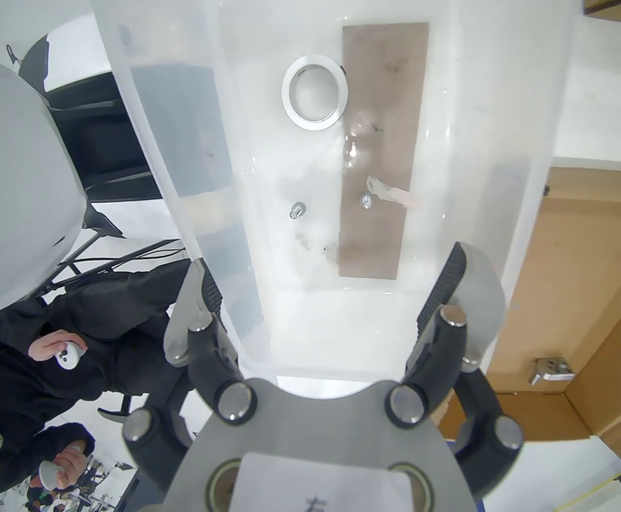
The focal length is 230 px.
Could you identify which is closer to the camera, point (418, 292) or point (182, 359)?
point (182, 359)

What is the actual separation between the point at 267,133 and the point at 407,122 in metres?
0.12

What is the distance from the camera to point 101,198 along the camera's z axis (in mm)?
652

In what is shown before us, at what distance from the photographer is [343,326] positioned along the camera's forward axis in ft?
0.98

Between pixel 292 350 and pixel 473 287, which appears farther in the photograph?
pixel 292 350

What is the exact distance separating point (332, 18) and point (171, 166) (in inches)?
5.88

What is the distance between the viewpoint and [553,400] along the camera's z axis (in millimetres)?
302

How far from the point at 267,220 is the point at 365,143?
0.12 metres

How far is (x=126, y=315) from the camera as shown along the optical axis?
2.231 feet

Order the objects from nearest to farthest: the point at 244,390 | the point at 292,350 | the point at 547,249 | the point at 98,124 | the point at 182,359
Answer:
the point at 244,390
the point at 182,359
the point at 547,249
the point at 292,350
the point at 98,124

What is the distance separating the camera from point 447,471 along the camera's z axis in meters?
0.05

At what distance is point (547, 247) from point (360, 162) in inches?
7.35

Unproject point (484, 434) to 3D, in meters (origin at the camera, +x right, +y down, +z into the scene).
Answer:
(0.046, 0.054, 0.063)

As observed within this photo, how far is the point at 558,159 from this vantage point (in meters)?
0.18

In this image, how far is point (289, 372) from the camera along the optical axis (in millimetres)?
202

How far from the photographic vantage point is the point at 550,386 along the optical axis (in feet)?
1.01

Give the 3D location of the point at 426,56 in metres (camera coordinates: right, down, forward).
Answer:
(0.074, -0.135, 0.161)
